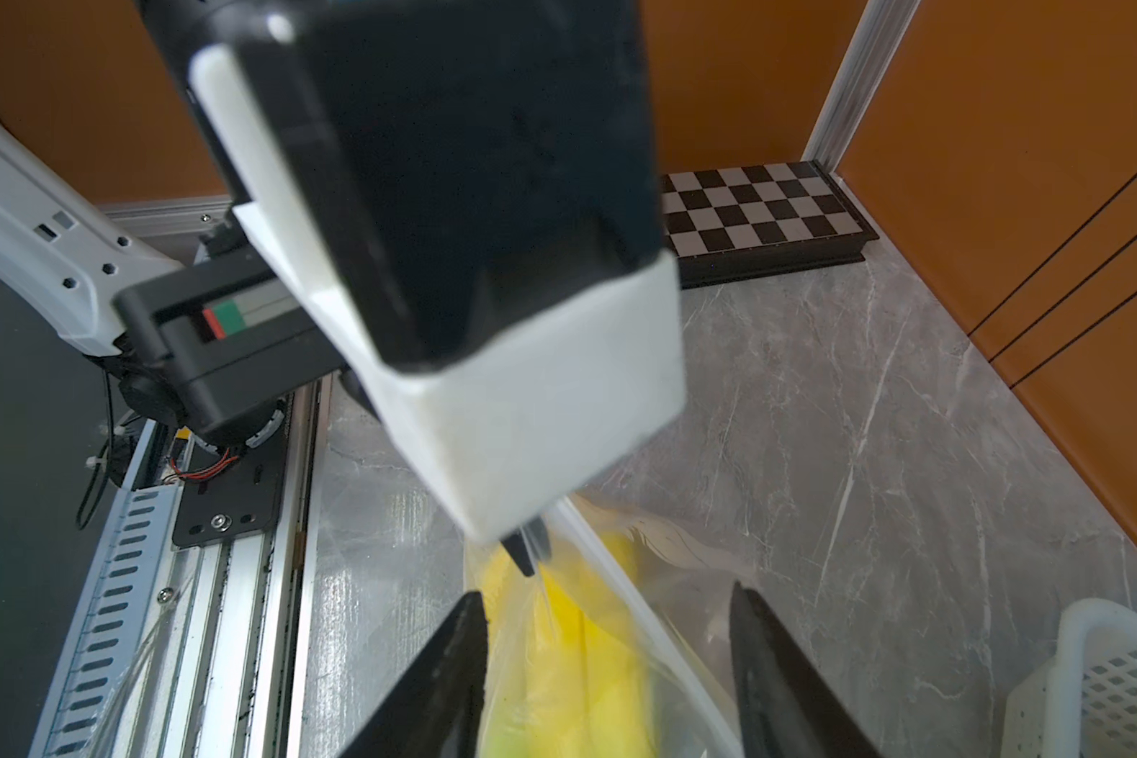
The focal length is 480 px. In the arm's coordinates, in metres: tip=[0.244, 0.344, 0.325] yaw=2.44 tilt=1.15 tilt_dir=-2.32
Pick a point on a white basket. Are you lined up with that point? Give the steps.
White basket: pixel (1131, 673)
Where the gripper would land if lowered vertically: (567, 720)
Offset right in the picture ≈ 0.364 m
Offset up in the picture ≈ 0.025 m
Picture right, in the arm's axes = (cos(yaw), sin(yaw)) = (cos(2.44), sin(2.44)) = (-0.764, 0.645)
Picture up, in the arm's axes = (-sin(yaw), cos(yaw)) = (-0.645, -0.764)
Move = offset right × picture right + offset up × picture up = 0.364 × (-0.764, 0.645) + 0.025 × (-0.645, -0.764) = (-0.294, 0.216) m
Target = tip + move = (0.244, 0.344) + (-0.294, 0.216) = (-0.050, 0.560) m
Distance to move = √((-0.294)² + 0.216²) = 0.365 m
Lined up (within 0.02 m)? 0.365 ≥ 0.02, so no
